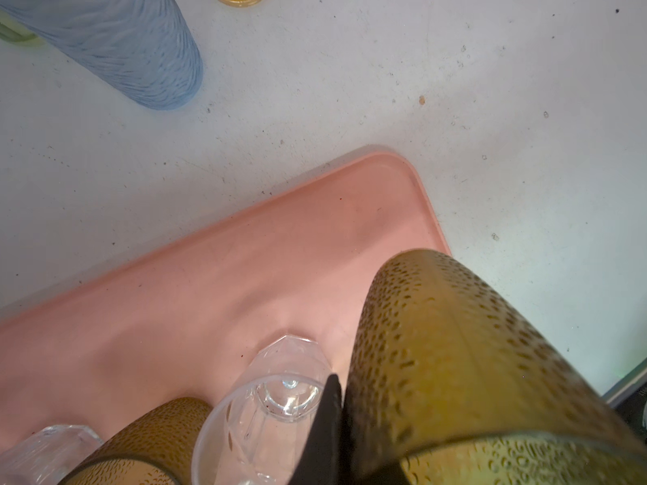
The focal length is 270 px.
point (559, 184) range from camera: 24.5 centimetres
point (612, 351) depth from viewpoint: 24.6 centimetres
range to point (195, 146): 23.1 centimetres
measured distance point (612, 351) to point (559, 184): 16.3 centimetres
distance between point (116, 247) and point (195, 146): 9.7 centimetres
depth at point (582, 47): 24.7 centimetres
